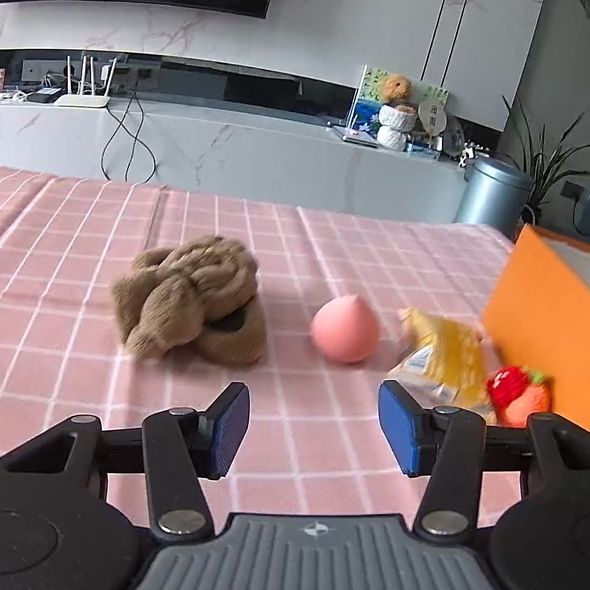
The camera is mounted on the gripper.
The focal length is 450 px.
Can you estimate how wide the pink peach-shaped soft toy at pixel (x=345, y=329) actually is (centimeters)? No need to be exact. 5
Which of these is closer to the viewer: the metal bin at pixel (x=493, y=191) or the pink peach-shaped soft toy at pixel (x=345, y=329)? pink peach-shaped soft toy
Compute the depth of the yellow packet at pixel (x=445, y=359) in camera coordinates. I need it in centimeters. No need to be exact. 33
From the camera, how far is the orange box at pixel (x=583, y=341) (centimeters)? No need to be exact. 30
